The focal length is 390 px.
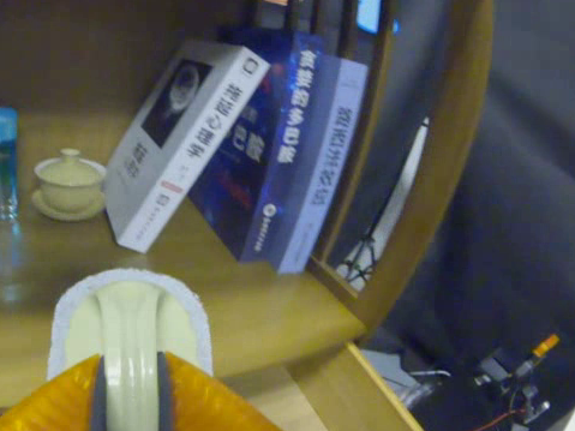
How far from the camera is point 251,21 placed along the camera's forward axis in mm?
494

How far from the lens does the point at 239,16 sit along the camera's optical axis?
0.490 meters

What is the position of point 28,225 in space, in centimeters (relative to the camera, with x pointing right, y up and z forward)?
(-27.4, -1.3, 35.4)

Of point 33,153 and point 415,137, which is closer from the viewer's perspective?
point 33,153

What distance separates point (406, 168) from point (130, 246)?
951 mm

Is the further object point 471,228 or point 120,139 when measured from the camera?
point 471,228

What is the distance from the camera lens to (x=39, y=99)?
383mm

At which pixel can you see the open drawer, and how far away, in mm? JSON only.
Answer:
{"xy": [361, 411], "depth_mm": 335}

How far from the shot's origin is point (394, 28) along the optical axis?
1.127ft

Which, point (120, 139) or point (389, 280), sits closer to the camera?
point (389, 280)

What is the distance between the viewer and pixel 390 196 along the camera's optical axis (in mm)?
1208

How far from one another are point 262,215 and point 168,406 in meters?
0.305

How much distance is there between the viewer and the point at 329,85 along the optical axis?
0.345 metres

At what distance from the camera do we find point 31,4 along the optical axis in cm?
31.7

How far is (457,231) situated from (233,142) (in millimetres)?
877

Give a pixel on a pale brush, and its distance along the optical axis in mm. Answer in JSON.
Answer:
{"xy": [131, 333], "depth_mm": 138}

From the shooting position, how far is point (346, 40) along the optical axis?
1.217ft

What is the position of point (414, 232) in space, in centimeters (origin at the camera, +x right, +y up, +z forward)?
(11.5, -1.6, 33.6)

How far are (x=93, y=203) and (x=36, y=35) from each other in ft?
0.801
